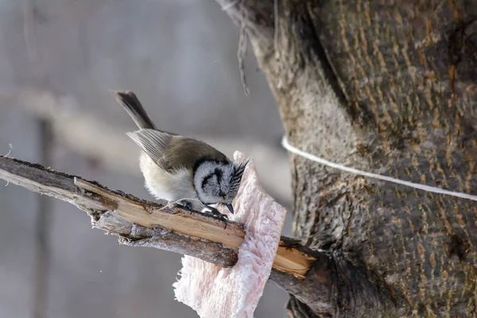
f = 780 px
Work out how much farther the bird at (181, 164) lies from the camera than the point at (370, 76) does. Answer in meters.
0.112 metres.
What's the distance to the small twig at (241, 58) from the camera position? Answer in meters.
0.450 metres.
Estimate how far from the lens the point at (229, 182) is. Answer in meters.
0.444 metres.
